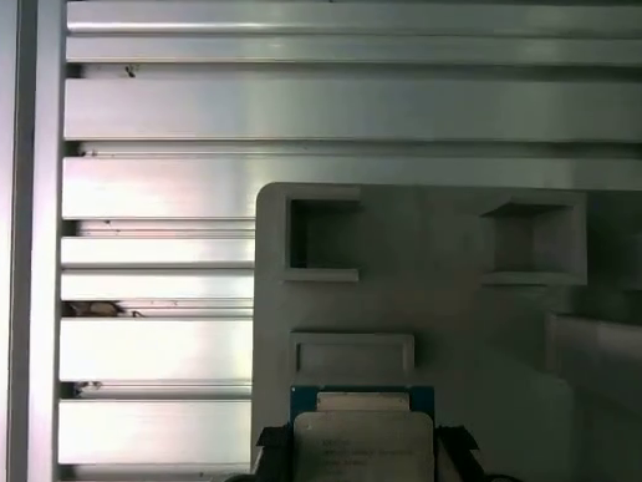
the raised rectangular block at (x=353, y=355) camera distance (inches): 9
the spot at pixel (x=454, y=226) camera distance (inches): 9
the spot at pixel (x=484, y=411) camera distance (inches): 9
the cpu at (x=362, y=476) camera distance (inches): 6
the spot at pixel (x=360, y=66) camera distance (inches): 10
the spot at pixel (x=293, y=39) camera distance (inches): 10
